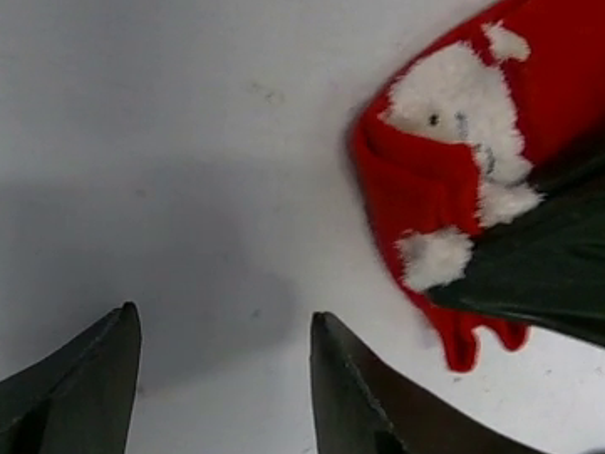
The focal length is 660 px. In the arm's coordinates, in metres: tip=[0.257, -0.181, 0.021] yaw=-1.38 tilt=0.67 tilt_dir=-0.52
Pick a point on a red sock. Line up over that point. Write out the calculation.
Red sock: at (563, 57)
Spot straight below the gripper: (200, 301)
Error right in the picture ≈ 0.094 m
Error up in the picture ≈ 0.055 m
Picture right, in the arm's axes = (cos(yaw), sin(yaw)) = (cos(-1.38), sin(-1.38)) = (0.190, -0.982)
Picture up, in the arm's axes = (-sin(yaw), cos(yaw)) = (0.982, 0.190)
Move = error right * picture right + error up * picture up = 0.094 * (0.190, -0.982) + 0.055 * (0.982, 0.190) = (0.072, -0.082) m
Target = tip + move = (0.257, -0.181) + (0.072, -0.082) = (0.329, -0.263) m
Distance to move = sqrt(0.072^2 + (-0.082)^2) = 0.109 m
Lined up already (within 0.02 m)? 0.109 >= 0.02, so no
